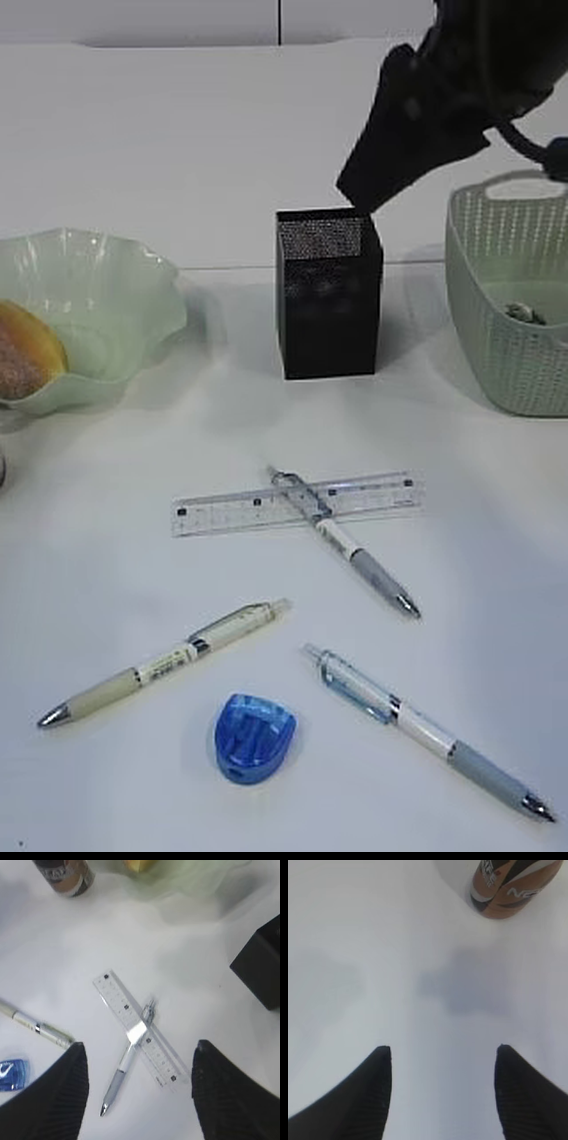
From the fingertips, the distance to the coffee near (513,886) comes to 16.4 centimeters.
